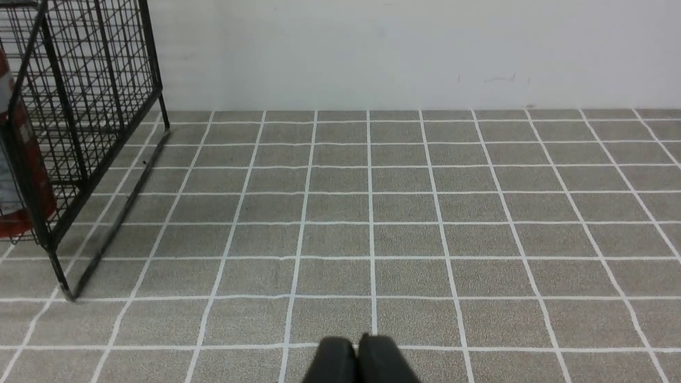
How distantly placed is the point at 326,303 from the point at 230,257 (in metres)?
0.08

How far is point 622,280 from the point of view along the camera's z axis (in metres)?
0.38

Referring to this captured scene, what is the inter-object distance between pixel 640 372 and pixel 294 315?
0.19 metres

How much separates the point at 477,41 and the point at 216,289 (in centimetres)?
32.7

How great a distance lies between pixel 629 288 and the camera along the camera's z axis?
0.38 meters

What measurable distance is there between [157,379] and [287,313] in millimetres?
81

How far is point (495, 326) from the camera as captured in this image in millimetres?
353

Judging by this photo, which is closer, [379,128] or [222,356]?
[222,356]

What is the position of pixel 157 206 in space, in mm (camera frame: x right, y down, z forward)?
(-136, 11, 466)

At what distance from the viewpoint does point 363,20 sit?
1.817 ft

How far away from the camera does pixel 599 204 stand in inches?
17.94

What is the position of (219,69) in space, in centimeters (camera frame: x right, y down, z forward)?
(-11.1, -11.3, 58.4)

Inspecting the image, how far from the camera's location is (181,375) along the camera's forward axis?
32.7cm

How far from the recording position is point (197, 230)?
0.44 meters

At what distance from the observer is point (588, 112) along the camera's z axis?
58.4 cm

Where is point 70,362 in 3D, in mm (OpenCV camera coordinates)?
(-147, 93, 337)

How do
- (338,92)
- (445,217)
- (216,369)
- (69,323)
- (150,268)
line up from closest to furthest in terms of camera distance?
(216,369) → (69,323) → (150,268) → (445,217) → (338,92)

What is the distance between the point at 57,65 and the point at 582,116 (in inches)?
17.20

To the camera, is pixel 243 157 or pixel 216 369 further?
pixel 243 157

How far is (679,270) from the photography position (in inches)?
15.38

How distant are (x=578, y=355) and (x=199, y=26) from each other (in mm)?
413

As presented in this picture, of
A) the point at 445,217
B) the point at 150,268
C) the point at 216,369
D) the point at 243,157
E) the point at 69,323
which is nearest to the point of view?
the point at 216,369

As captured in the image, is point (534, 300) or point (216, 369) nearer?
point (216, 369)
